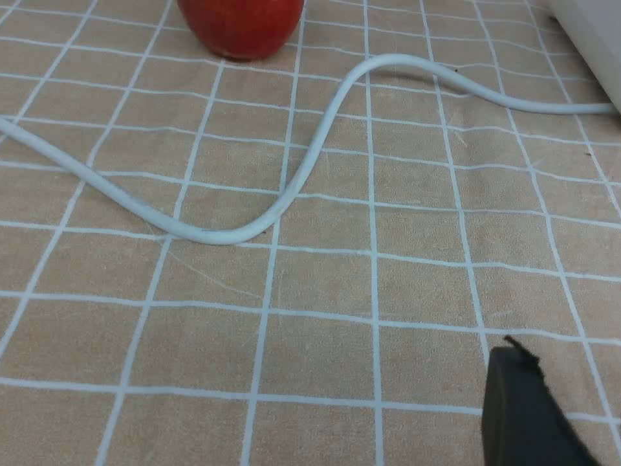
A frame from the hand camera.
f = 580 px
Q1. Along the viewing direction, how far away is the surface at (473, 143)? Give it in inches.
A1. Around 13.6 inches

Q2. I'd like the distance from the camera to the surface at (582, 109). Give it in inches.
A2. Around 15.1 inches

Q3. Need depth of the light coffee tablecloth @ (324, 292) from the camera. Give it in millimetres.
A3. Around 246 millimetres

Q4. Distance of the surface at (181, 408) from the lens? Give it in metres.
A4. Around 0.200 metres

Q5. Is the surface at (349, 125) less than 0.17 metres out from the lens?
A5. No

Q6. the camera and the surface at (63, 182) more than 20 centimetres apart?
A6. Yes

